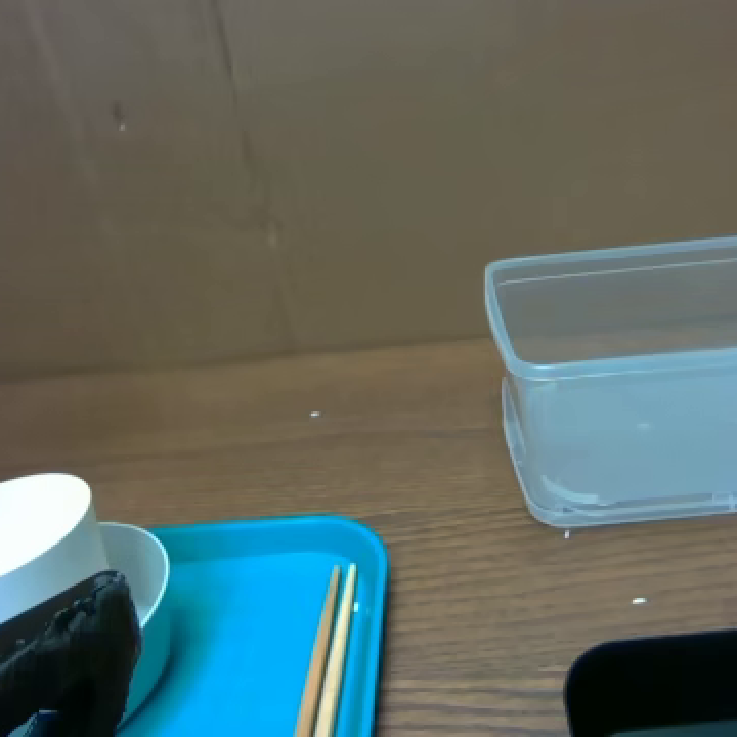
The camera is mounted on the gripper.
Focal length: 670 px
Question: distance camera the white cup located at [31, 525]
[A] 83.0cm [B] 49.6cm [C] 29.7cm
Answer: C

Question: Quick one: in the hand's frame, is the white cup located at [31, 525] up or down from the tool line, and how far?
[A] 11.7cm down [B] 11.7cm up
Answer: A

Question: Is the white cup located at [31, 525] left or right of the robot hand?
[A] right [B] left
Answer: B

